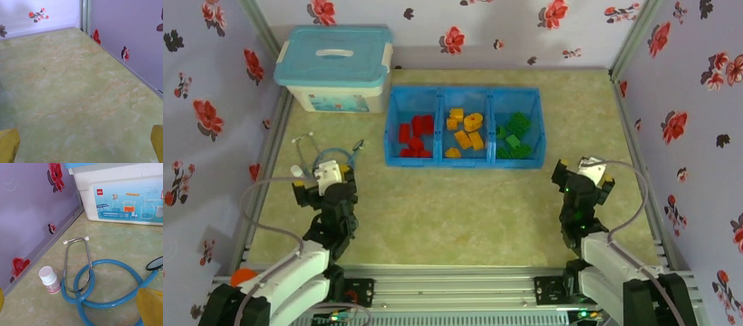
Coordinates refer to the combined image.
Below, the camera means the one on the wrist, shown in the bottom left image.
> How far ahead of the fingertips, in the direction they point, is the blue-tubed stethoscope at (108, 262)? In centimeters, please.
approximately 15.2 cm
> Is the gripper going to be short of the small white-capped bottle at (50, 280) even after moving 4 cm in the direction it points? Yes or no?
yes
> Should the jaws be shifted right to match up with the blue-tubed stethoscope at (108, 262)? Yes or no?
yes
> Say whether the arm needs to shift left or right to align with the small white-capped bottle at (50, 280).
left
